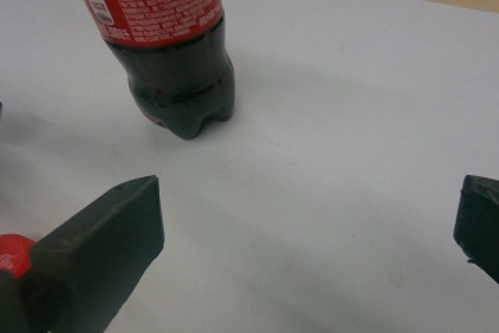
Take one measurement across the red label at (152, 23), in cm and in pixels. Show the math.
Actual size ≈ 5.2 cm
Opposite edges: (96, 23), (215, 23)
Size in pixels = 215 - 96 = 119 px
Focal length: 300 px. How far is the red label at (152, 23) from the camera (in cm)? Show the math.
Depth = focal length · actual size / size in pixels = 300 · 5.2 / 119 = 13.1 cm
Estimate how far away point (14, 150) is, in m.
0.19
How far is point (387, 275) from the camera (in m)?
0.13
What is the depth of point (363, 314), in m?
0.12
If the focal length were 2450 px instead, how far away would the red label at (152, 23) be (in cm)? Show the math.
Depth = focal length · actual size / size in pixels = 2450 · 5.2 / 119 = 107.1 cm
